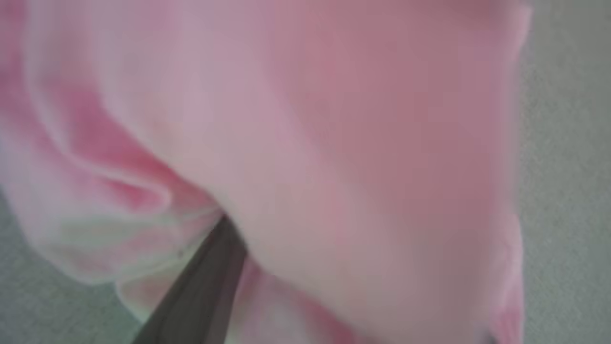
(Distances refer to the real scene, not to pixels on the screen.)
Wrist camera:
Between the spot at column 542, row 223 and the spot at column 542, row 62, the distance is 8 cm.
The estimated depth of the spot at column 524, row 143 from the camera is 11 cm.
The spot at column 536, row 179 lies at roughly 11 cm from the camera.
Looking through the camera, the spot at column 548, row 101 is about 11 cm away.
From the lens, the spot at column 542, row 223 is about 11 cm away.
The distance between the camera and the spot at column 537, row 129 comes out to 11 cm.
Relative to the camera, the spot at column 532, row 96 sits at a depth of 11 cm.
